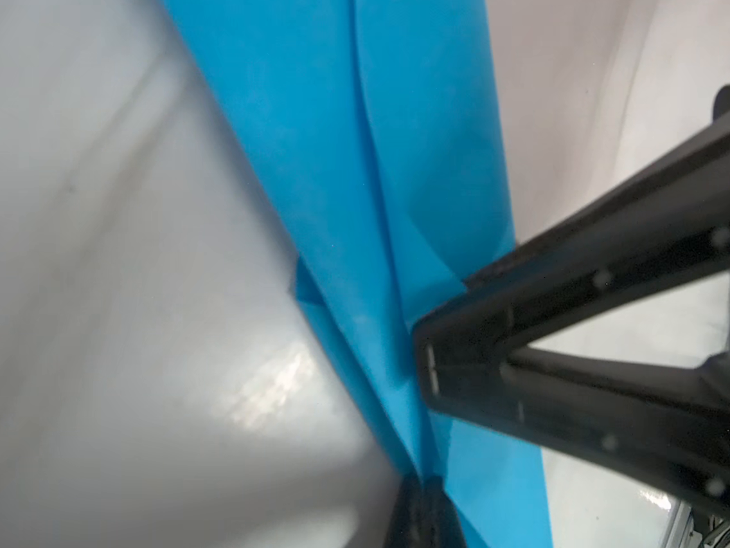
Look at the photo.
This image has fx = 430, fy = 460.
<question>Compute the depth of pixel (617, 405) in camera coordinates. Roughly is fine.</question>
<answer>About 7 cm</answer>
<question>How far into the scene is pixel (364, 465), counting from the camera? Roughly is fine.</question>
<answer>About 9 cm</answer>
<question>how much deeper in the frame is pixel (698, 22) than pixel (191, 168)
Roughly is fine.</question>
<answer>About 13 cm</answer>
